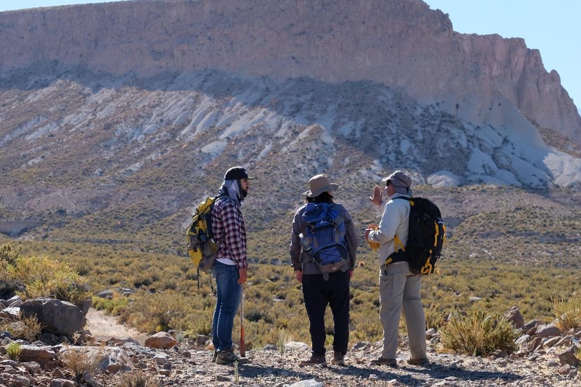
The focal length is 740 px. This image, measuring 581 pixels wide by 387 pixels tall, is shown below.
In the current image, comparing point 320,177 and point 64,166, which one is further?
point 64,166

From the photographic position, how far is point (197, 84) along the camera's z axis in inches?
2371

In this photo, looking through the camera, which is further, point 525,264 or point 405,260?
point 525,264

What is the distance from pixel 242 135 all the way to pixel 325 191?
4497 cm

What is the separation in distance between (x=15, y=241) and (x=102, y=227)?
7.70m

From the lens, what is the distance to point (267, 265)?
27707 mm

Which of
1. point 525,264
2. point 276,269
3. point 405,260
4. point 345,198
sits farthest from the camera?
point 345,198

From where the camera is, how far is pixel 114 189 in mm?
47111

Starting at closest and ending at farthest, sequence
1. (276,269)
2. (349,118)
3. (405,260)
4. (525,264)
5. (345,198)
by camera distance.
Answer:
1. (405,260)
2. (276,269)
3. (525,264)
4. (345,198)
5. (349,118)

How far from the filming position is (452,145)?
51.0m

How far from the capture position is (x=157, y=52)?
64.8 metres

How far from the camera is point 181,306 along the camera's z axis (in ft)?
45.4

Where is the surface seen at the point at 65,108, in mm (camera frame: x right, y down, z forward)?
(-18350, -6895, 59509)

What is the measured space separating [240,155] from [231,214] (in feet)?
140

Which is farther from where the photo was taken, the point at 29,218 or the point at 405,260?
the point at 29,218

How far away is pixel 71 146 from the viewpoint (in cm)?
5335

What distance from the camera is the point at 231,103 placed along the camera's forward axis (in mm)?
56437

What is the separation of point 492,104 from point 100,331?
168 ft

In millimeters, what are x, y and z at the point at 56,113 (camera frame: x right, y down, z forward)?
(-18834, -6460, 58876)

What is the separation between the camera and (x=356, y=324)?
46.2 feet

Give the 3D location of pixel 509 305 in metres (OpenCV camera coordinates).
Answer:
(5.18, 2.66, 17.70)

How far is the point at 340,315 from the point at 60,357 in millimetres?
2826

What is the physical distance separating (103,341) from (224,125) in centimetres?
4604
